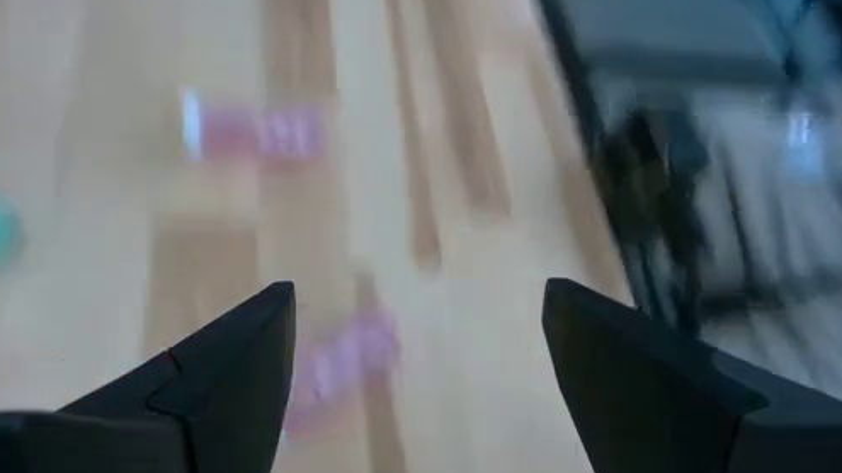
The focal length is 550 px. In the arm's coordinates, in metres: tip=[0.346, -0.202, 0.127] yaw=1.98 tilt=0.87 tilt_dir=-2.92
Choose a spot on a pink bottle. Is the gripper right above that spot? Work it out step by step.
Pink bottle: pixel (237, 133)
Going straight down, the gripper lands at: (324, 413)
Gap right in the picture ~ -0.051 m
Gap up in the picture ~ 0.134 m
Picture right, in the arm's axes = (cos(yaw), sin(yaw)) = (cos(1.98), sin(1.98)) = (-0.398, 0.917)
Picture up, in the arm's axes = (-sin(yaw), cos(yaw)) = (-0.917, -0.398)
Move = gap right * picture right + gap up * picture up = -0.051 * (-0.398, 0.917) + 0.134 * (-0.917, -0.398) = (-0.103, -0.100) m
Goal = tip + move = (0.346, -0.202) + (-0.103, -0.100) = (0.243, -0.302) m
Length of the move = sqrt((-0.103)**2 + (-0.100)**2) = 0.144 m
Lined up (within 0.02 m)? 0.144 >= 0.02, so no
